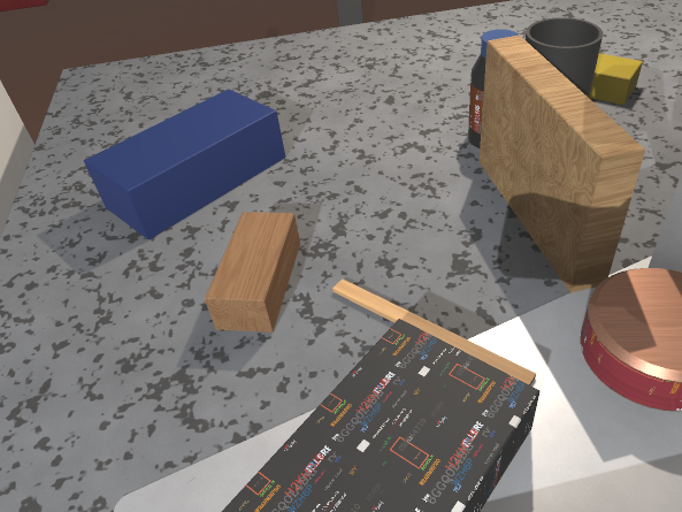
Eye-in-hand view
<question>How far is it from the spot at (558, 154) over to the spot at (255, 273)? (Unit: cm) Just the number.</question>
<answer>20.7</answer>
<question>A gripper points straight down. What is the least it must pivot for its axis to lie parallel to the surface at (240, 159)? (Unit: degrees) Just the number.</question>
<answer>0</answer>
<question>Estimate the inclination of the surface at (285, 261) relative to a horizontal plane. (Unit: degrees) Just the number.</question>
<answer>90</answer>
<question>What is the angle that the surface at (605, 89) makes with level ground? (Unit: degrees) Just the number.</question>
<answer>90</answer>
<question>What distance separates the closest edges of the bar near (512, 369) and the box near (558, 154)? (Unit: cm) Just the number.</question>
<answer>7.4</answer>
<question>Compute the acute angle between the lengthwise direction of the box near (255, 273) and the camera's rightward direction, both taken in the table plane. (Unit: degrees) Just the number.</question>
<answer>81</answer>
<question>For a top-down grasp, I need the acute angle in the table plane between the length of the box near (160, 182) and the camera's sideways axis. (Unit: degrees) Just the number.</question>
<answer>45</answer>
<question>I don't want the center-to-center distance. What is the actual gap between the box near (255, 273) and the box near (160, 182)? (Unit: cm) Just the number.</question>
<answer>6.7</answer>
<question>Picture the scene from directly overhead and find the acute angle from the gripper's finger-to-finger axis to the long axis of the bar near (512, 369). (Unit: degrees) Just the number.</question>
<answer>36</answer>
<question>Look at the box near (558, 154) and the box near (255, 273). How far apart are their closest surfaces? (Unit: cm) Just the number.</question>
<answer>16.6</answer>
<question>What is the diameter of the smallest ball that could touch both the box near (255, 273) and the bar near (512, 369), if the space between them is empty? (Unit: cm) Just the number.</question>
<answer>3.4</answer>
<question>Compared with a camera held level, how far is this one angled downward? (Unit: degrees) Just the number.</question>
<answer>42</answer>
